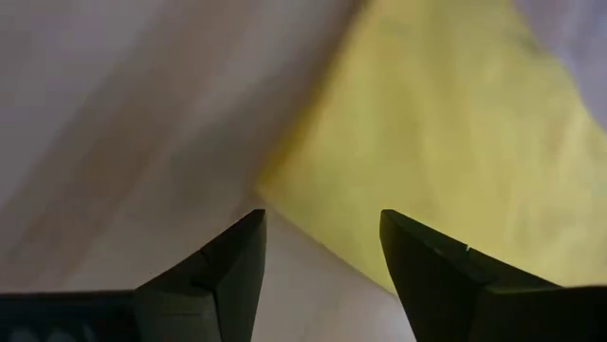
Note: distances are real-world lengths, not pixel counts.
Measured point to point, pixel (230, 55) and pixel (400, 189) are 103 millimetres apart.
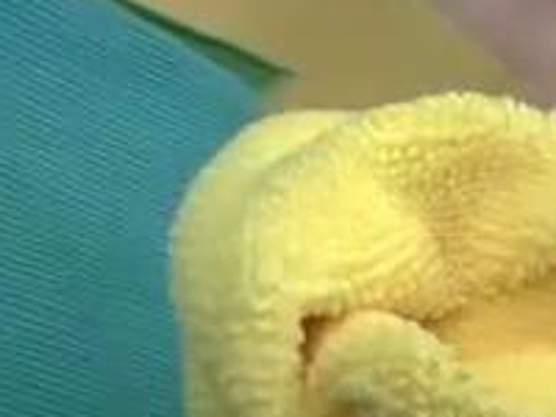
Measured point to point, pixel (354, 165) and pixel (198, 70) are 155 millimetres apart.
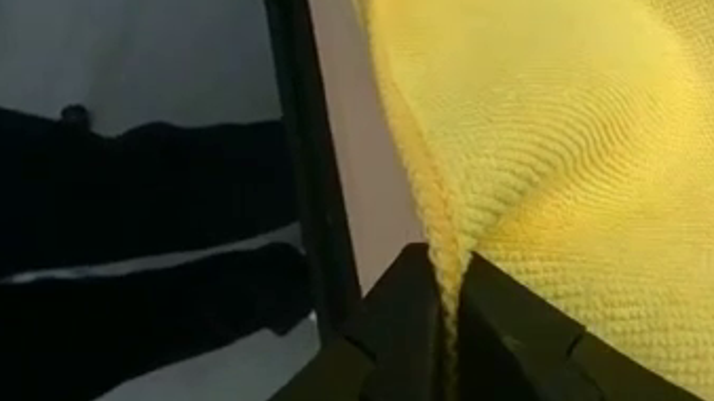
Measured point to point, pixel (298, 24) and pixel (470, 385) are 204 millimetres apart.
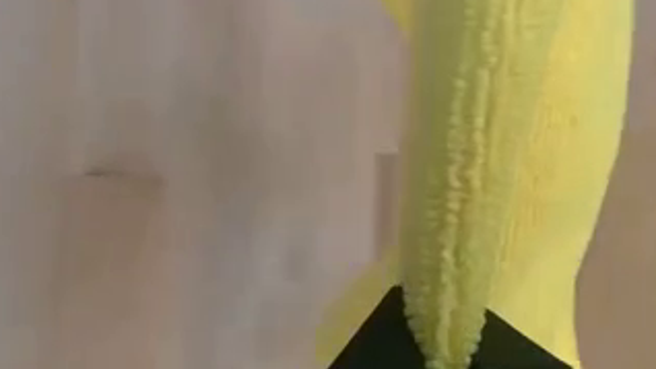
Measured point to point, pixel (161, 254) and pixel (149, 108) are 62 millimetres apart.
